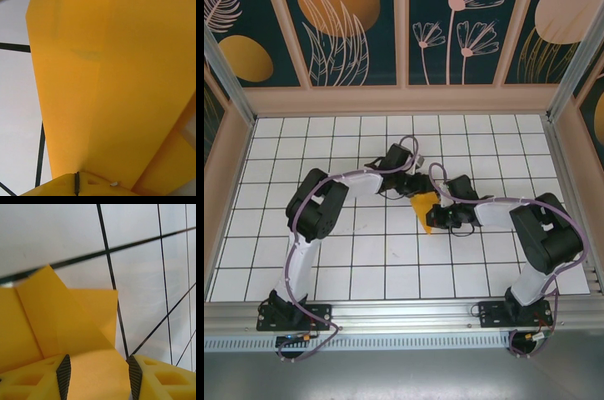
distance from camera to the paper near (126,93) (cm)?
7.1
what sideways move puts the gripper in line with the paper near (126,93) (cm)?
right by 1.8
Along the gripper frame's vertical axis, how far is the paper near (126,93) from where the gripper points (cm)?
up by 4.8
